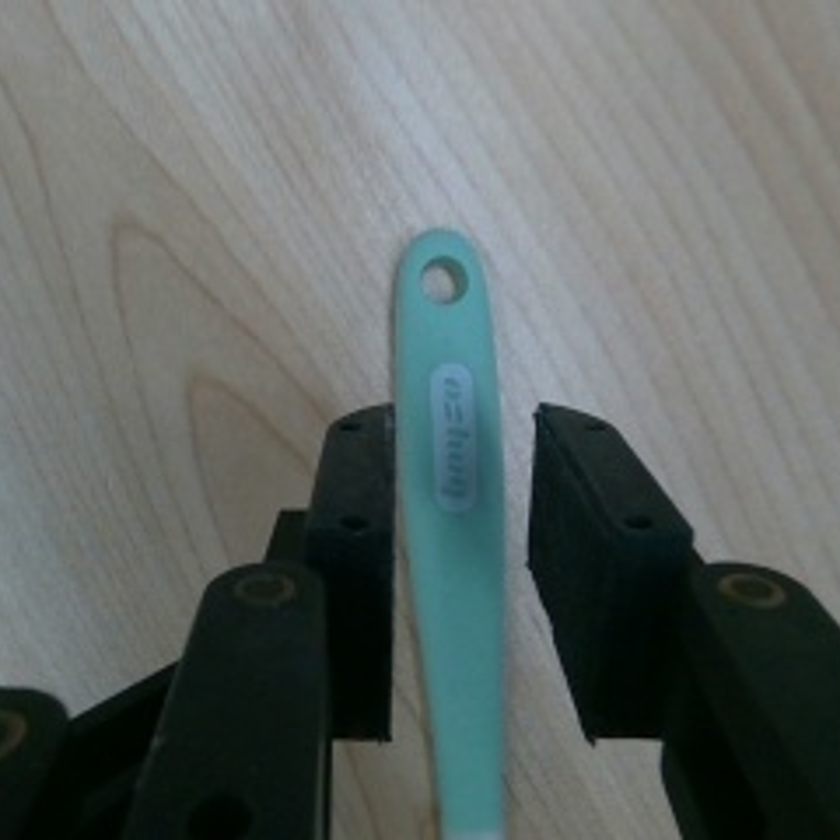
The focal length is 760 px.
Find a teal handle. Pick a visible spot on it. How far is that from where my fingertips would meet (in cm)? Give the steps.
Where the fingertips would meet: pixel (460, 478), depth ≈ 11.2 cm
Teal handle: pixel (449, 467), depth ≈ 13.1 cm
Forward = object depth − fingertip depth = 13.1 − 11.2 = 1.9 cm
Right of the fingertips ≈ 0.0 cm
Down from the fingertips ≈ 0.0 cm
Distance = √(forward² + right² + down²) = √(1.9² + 0.0² + 0.0²) = 1.9 cm
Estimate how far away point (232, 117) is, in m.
0.127
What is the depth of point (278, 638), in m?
0.064
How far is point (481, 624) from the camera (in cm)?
13.5
